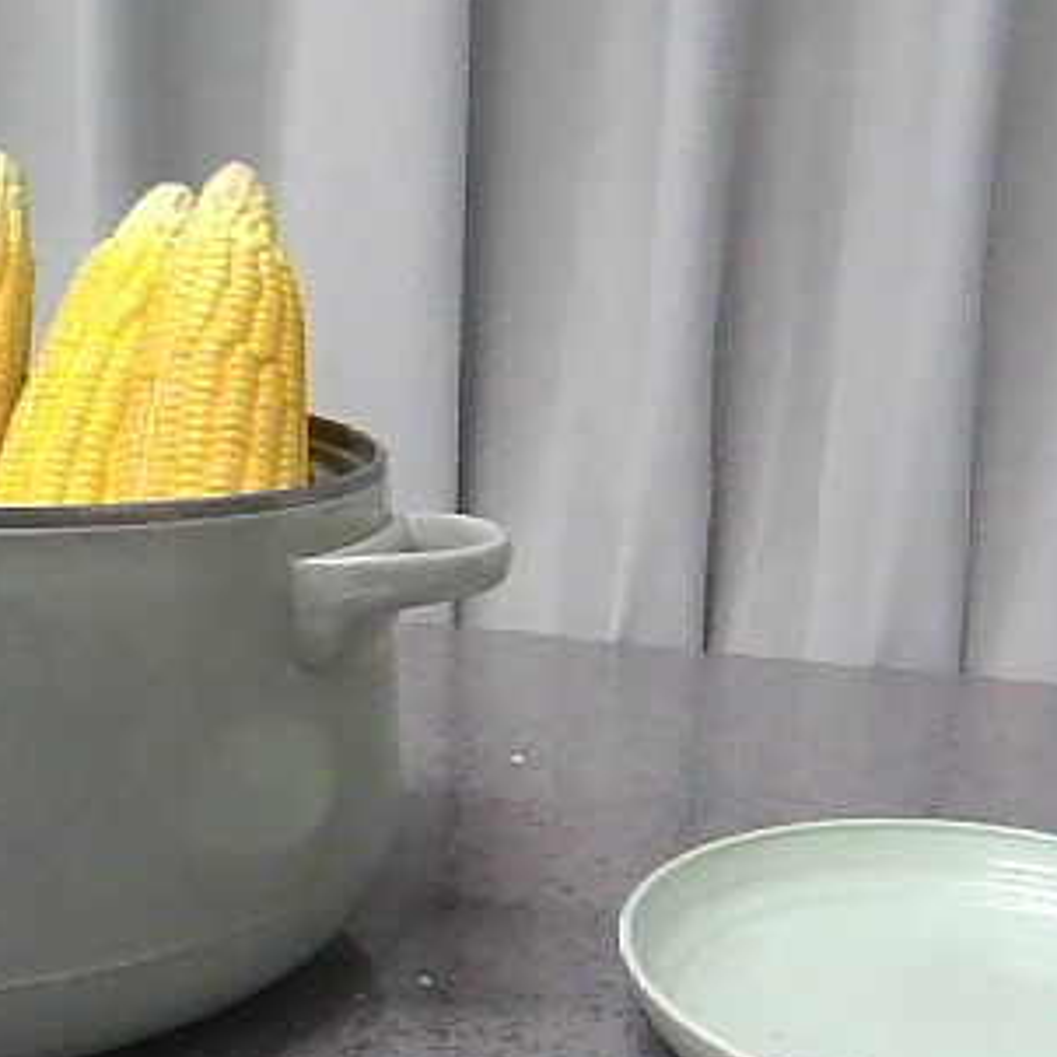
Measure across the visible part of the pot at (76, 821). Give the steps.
True size ≈ 12.1 cm
Edges: (40, 511), (104, 1049)
Apparent size = √((104 - 40)² + (1049 - 511)²) = 542 px
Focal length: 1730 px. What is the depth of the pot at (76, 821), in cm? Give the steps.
Distance = focal length · true size / apparent size = 1730 · 12.1 / 542 = 38.6 cm
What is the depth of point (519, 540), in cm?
86.1
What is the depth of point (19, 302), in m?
0.51
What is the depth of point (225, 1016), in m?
0.44
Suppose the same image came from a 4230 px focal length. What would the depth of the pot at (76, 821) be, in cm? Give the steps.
Distance = focal length · true size / apparent size = 4230 · 12.1 / 542 = 94.4 cm
